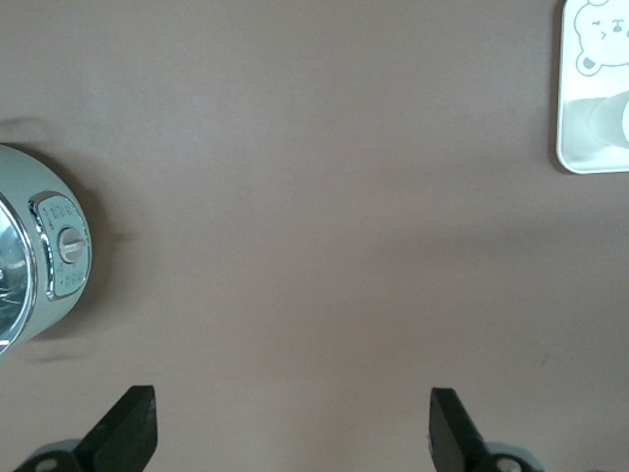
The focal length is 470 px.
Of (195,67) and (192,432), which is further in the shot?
(192,432)

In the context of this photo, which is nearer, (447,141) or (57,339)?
(447,141)

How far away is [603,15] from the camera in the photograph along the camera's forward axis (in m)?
0.54

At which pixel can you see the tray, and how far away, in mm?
(588,155), 572 mm

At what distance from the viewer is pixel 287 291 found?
0.62m

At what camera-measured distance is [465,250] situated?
0.60 metres

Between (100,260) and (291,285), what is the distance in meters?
0.26

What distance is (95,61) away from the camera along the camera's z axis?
0.57m

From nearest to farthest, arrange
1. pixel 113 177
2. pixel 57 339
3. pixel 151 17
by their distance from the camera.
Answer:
pixel 151 17, pixel 113 177, pixel 57 339

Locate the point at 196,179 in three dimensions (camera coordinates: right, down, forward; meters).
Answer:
(-0.150, -0.072, 0.594)

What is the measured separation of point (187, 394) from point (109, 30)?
1.590ft

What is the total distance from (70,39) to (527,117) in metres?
0.57

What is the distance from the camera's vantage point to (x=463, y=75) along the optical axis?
22.07 inches

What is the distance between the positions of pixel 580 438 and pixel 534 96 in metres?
0.48

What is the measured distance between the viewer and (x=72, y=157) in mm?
592

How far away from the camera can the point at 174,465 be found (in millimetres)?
678

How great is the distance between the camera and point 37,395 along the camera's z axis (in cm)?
66.0

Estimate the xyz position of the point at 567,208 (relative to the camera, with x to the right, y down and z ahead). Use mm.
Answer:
(325, -35, 590)
